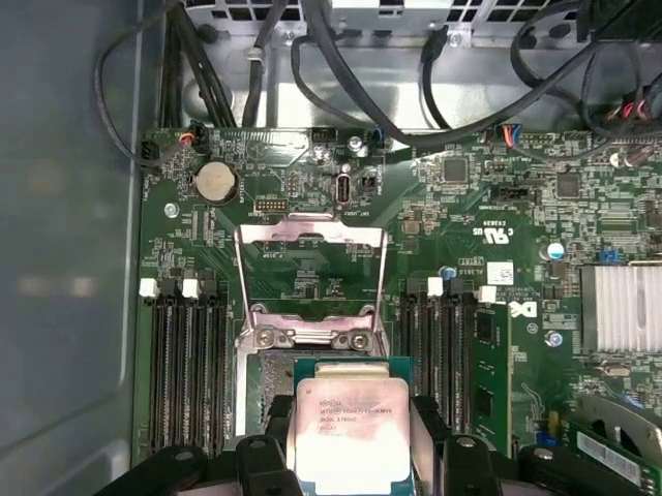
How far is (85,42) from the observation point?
0.546 feet

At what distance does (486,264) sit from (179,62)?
0.20m

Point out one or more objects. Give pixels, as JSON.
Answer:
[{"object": "cpu cover", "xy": [310, 233]}]

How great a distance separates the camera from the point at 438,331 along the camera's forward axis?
202 millimetres

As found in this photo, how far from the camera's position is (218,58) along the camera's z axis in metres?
0.23

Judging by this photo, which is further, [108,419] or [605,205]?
[605,205]

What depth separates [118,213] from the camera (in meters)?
0.20

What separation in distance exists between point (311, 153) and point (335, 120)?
27 millimetres

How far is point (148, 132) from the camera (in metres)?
0.21

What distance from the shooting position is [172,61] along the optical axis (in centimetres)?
23.1

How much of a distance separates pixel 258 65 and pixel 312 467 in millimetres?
205

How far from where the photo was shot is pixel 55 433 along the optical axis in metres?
0.15

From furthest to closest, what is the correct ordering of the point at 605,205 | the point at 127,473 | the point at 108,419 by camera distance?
1. the point at 605,205
2. the point at 108,419
3. the point at 127,473

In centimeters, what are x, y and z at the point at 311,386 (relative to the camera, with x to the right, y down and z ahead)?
(-0.6, 5.1, 15.5)

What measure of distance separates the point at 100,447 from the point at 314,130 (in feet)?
0.59

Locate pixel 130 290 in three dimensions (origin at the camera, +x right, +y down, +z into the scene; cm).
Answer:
(-9.8, 1.9, 20.4)

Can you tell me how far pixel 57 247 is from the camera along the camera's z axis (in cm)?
15.2

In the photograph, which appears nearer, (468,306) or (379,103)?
(468,306)
